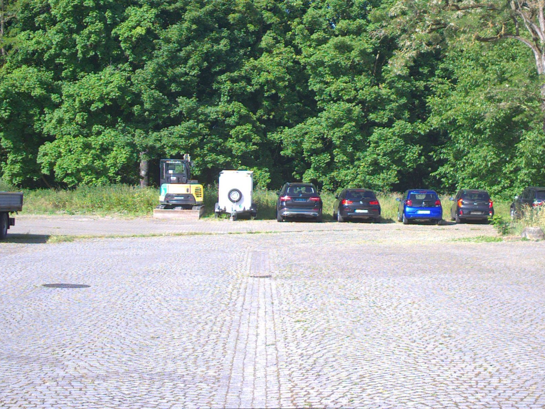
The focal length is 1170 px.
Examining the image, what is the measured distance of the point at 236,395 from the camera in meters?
8.89

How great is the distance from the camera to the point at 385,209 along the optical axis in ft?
158

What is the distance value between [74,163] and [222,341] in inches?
1876

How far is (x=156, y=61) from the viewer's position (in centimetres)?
6105

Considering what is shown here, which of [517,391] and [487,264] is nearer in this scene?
[517,391]

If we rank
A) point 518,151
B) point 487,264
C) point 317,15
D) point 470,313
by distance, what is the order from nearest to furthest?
1. point 470,313
2. point 487,264
3. point 518,151
4. point 317,15

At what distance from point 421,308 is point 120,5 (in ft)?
156

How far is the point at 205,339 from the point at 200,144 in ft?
157

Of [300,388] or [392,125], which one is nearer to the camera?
[300,388]

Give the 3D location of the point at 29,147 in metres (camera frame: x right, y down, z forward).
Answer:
(-12.72, -2.94, 61.02)

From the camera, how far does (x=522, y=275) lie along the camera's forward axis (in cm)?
2022

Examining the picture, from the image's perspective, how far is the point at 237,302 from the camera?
637 inches

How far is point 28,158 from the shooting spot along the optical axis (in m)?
60.8

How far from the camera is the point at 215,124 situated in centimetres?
6017

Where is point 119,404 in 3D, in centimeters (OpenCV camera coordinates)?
(-108, 140, 823)

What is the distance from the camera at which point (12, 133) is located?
2383 inches

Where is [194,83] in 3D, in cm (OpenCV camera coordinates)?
(-406, -624, 6076)

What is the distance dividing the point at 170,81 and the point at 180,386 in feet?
170

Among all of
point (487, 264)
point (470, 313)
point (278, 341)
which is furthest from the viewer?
point (487, 264)

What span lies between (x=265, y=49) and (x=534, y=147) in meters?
16.0

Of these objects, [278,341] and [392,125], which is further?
[392,125]

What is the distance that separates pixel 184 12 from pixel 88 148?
9.10 metres

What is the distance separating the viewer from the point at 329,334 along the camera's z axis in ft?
41.1
